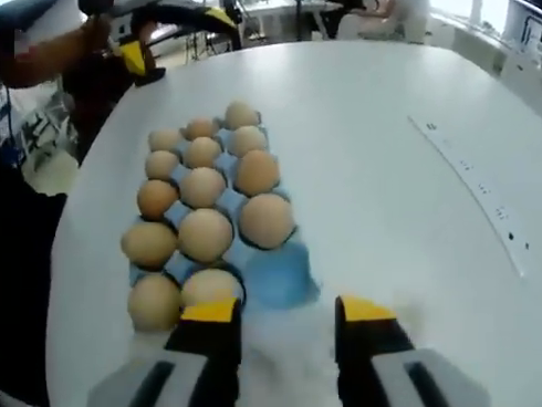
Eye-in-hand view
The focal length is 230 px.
(1) Tell me if the egg tray located at <281, 280> is nearer to the camera than 30 centimetres. Return JSON.
Solution: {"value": true}
(2) Guess how far the spot at <416, 226> is from the lens. Answer in centimetres. Return JSON.
Solution: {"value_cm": 18.6}
(3) Can you tell me whether the spot at <269, 250> or the spot at <295, 153> is closer to the camera? Return JSON.
Solution: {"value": "spot at <269, 250>"}
